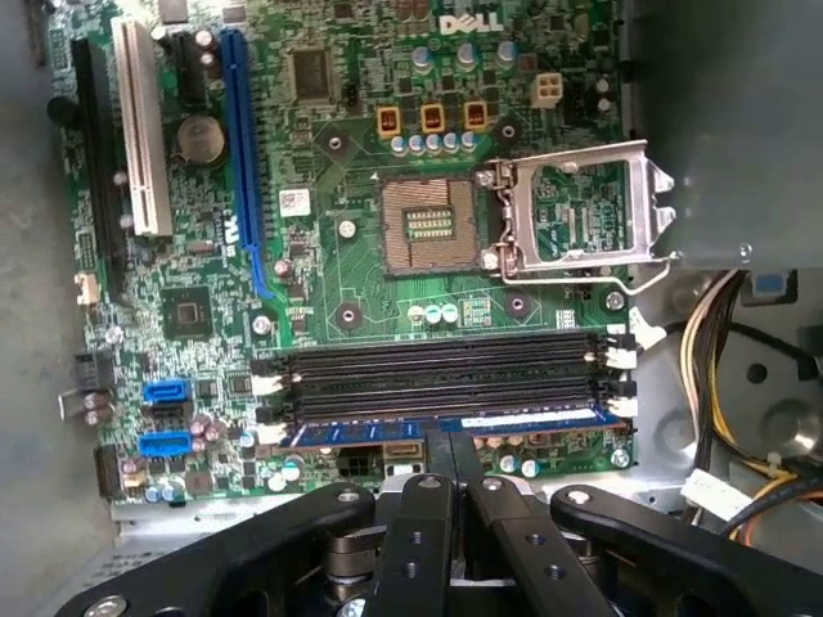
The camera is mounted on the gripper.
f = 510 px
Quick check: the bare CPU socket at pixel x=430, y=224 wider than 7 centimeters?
no

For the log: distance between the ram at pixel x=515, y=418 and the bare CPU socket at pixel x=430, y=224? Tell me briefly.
roughly 8.9 centimeters

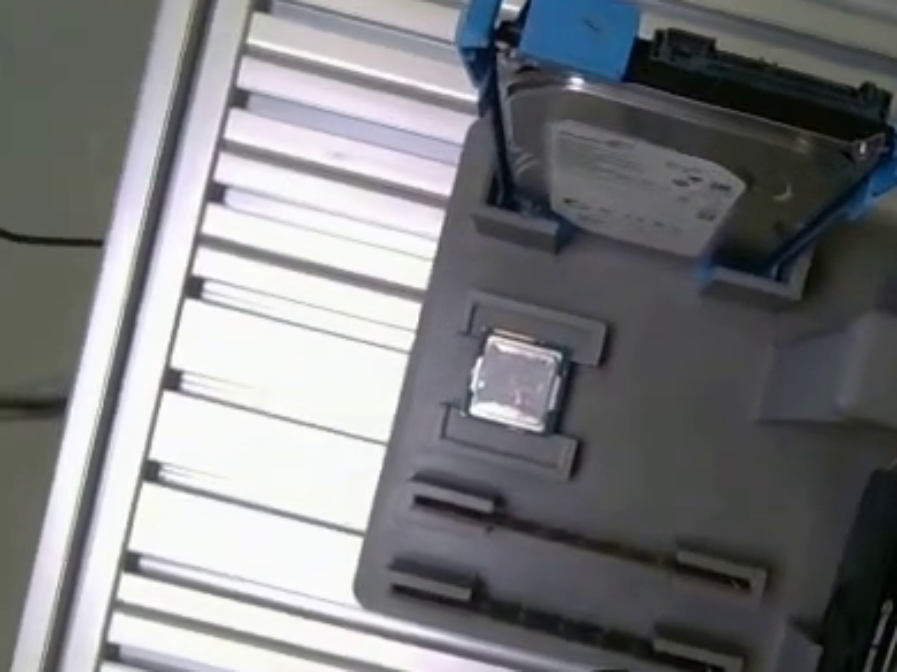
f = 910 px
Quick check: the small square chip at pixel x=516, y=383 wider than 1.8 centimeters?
yes

